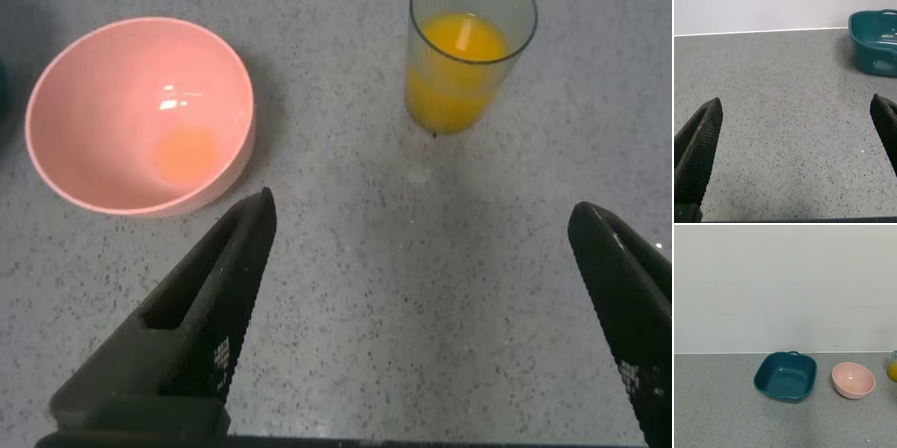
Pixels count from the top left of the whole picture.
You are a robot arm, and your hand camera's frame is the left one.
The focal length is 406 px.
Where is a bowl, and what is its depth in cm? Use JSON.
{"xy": [140, 112], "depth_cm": 32.1}
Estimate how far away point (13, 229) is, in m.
0.316
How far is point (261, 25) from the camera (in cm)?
37.4
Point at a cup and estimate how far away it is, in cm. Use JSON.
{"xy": [469, 62], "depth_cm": 25.2}
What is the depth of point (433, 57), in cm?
25.8
